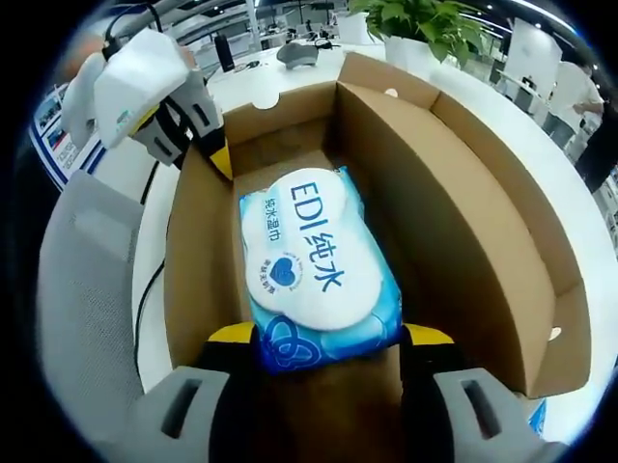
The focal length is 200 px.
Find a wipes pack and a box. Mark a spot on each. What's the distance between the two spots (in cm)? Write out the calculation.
Wipes pack: pixel (323, 288), depth ≈ 10.0 cm
Box: pixel (466, 229), depth ≈ 8.0 cm
Difference in the image plane ≈ 7.5 cm
Depth difference = 10.0 − 8.0 = 2.0 cm
Distance = √(difference in the image plane² + depth difference²) = √(7.5² + 2.0²) = 7.8 cm
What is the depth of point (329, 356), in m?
0.094
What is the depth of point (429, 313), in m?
0.124
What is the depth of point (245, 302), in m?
0.155
